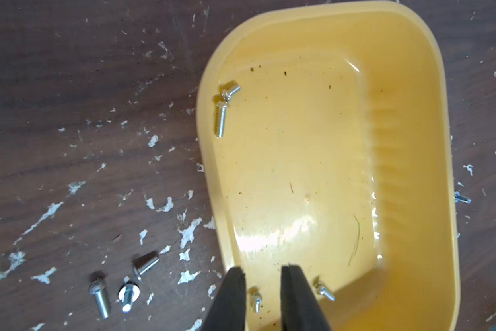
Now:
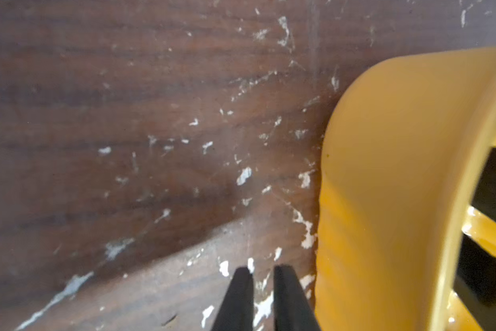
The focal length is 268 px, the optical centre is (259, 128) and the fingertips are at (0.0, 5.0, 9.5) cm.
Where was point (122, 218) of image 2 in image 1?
[76, 168]
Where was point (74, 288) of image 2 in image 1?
[53, 211]
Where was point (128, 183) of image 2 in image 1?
[77, 148]
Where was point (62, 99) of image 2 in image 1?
[36, 104]
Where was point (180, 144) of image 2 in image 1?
[106, 123]
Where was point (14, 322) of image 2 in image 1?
[22, 229]
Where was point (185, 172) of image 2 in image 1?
[112, 140]
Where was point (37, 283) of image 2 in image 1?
[32, 206]
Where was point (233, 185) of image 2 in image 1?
[146, 147]
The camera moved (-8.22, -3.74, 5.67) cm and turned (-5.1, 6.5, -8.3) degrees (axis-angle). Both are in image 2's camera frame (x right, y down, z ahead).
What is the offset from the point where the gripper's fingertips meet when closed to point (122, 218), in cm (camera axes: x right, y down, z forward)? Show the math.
In image 1: (76, 168)
Lens distortion: small
Corrected for the turn = (76, 168) rotated by (5.1, -6.5, 8.3) degrees = (26, 115)
Disparity in y = 115 − 218 = -103 px
Pixels from centre = 115 − 128 = -13 px
Depth = (focal length × move down − pixels from centre × move ahead) / disparity = (268 × (-3.74) − (-13) × 5.67) / (-103) = (-1002.32 − (-73.71)) / (-103) = -928.61 / (-103) = 9.0 cm
Right of the camera ≈ -4.6 cm
Down from the camera ≈ 2.8 cm
From the fingertips = (right, down, depth) − fingertips = (-4.6, 2.8, 9.0) − (0.0, 5.0, 9.5) = (-4.6, -2.2, -0.5) cm
Is that point where the fingertips would close? no
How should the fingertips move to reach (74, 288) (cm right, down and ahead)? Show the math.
In image 1: (53, 211)
Lens distortion: small
Corrected for the turn = (53, 211) rotated by (5.1, -6.5, 8.3) degrees = (-5, 158)
Disparity in y = 158 − 288 = -130 px
Pixels from centre = 158 − 128 = 30 px
Depth = (focal length × move down − pixels from centre × move ahead) / disparity = (268 × (-3.74) − 30 × 5.67) / (-130) = (-1002.32 − 170.1) / (-130) = -1172.42 / (-130) = 9.0 cm
Right of the camera ≈ -6.2 cm
Down from the camera ≈ 5.0 cm
From the fingertips = (right, down, depth) − fingertips = (-6.2, 5.0, 9.0) − (0.0, 5.0, 9.5) = (-6.2, 0.0, -0.5) cm
Is that point where the fingertips would close? no
